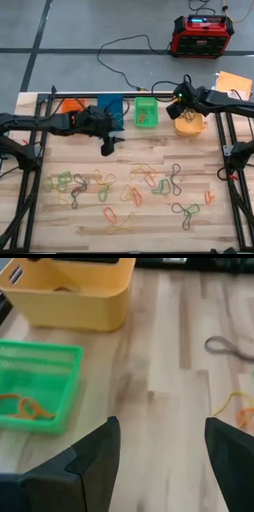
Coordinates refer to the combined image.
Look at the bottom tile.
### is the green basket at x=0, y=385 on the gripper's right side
nope

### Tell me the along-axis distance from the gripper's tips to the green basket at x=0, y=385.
Around 208 millimetres to go.

